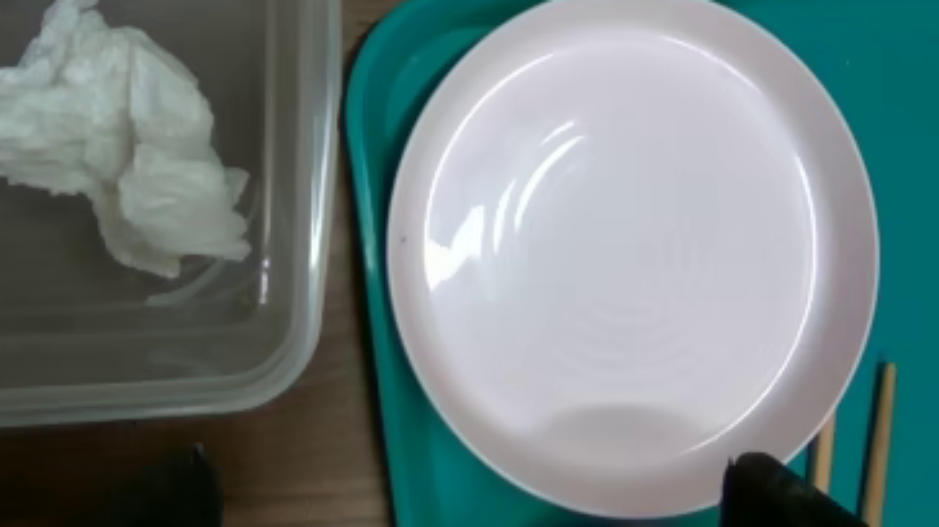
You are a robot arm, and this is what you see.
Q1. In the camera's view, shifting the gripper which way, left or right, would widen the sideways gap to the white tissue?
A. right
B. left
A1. A

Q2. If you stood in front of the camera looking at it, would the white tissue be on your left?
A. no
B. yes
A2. A

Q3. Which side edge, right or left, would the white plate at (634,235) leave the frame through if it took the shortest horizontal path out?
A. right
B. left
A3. A

